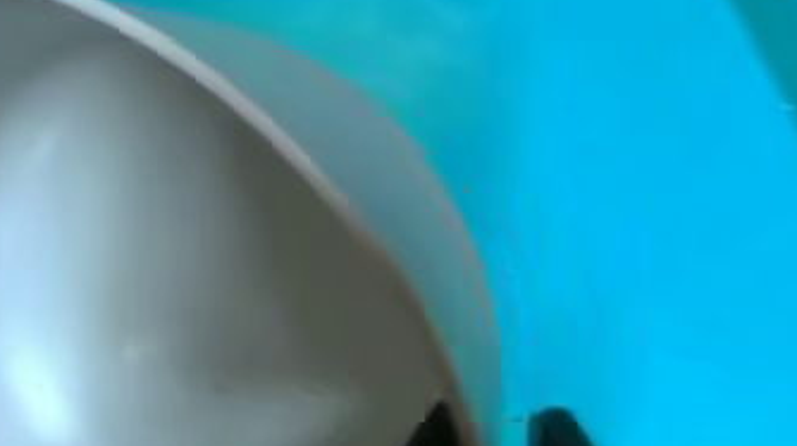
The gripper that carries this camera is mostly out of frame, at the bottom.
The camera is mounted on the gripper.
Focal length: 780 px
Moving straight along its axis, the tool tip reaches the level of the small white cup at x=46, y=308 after 3.2 cm.
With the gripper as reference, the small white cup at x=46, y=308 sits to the left.
